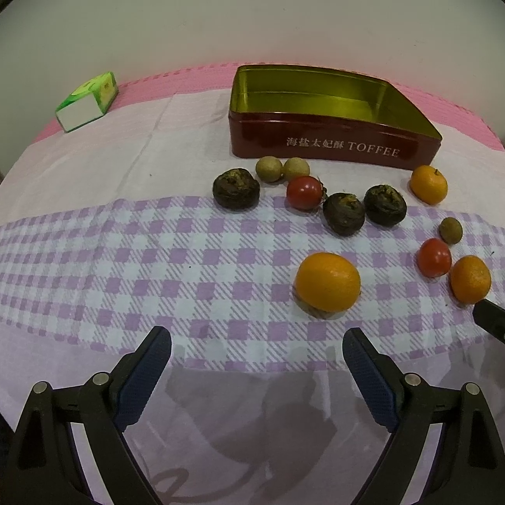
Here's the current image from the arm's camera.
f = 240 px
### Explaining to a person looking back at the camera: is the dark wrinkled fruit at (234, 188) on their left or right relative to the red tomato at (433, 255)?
Right.

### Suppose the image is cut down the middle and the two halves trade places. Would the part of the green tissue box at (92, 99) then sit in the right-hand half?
Yes.

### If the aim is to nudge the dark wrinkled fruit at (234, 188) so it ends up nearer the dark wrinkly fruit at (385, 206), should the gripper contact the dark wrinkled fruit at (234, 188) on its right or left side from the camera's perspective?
Left.

